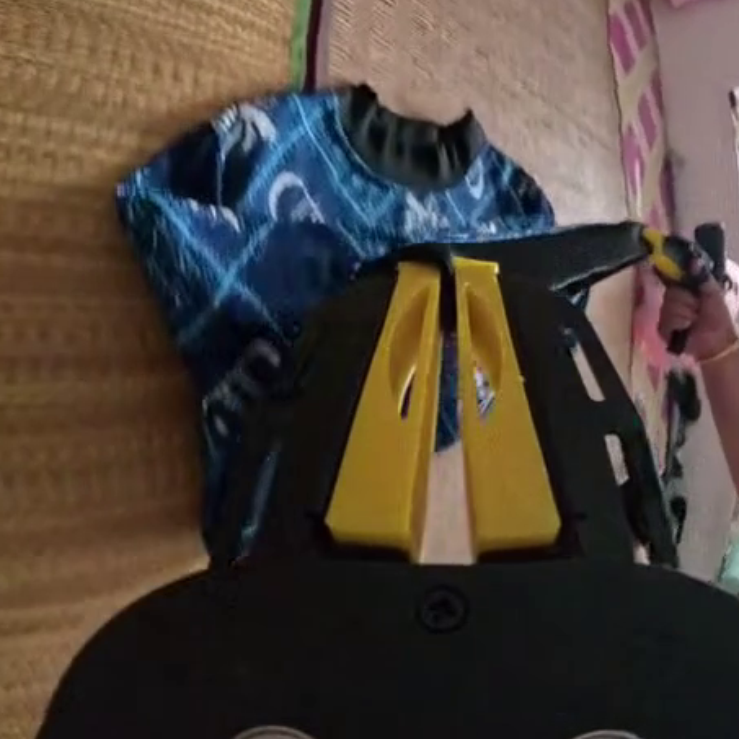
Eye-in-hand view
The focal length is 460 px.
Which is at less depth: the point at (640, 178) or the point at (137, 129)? The point at (137, 129) is closest.
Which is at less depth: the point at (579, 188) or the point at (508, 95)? The point at (508, 95) is closest.
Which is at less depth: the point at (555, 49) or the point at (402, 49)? The point at (402, 49) is closest.
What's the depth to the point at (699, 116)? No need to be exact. Looks like 45 in.
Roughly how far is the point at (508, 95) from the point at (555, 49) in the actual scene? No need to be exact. roughly 10 in
